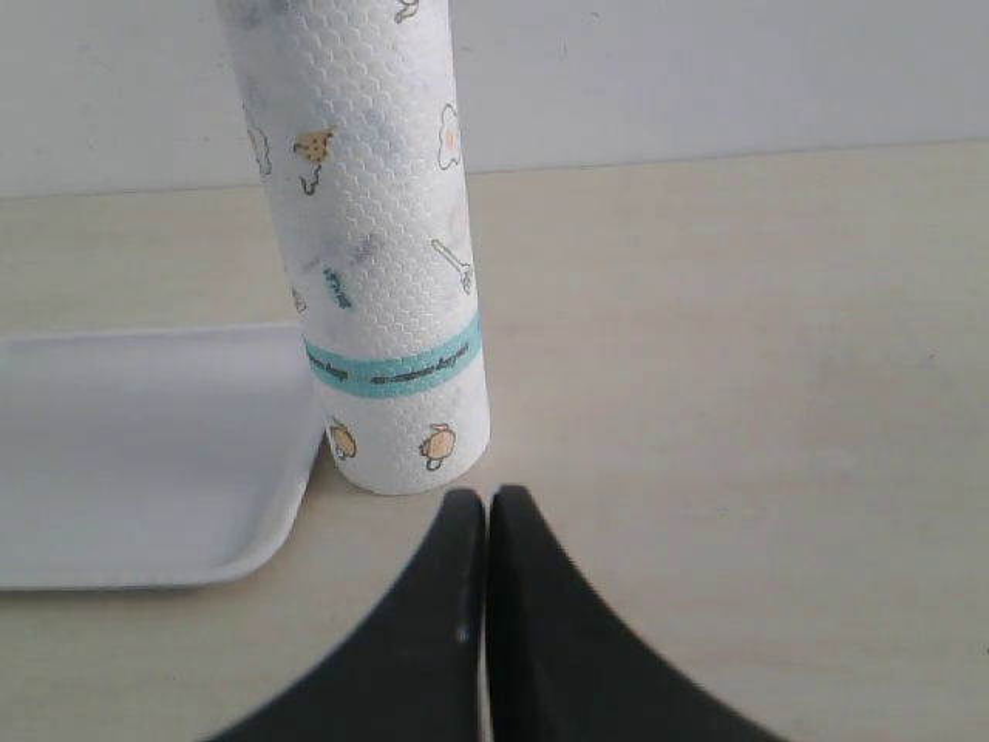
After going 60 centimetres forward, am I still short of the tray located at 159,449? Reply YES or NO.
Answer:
NO
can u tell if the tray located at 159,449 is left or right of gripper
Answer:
left
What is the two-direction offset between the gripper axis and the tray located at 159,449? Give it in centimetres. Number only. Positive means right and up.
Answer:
[-17.3, -12.4]
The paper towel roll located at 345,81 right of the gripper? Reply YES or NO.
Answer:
NO
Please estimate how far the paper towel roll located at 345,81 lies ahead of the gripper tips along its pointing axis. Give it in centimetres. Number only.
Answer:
17.1
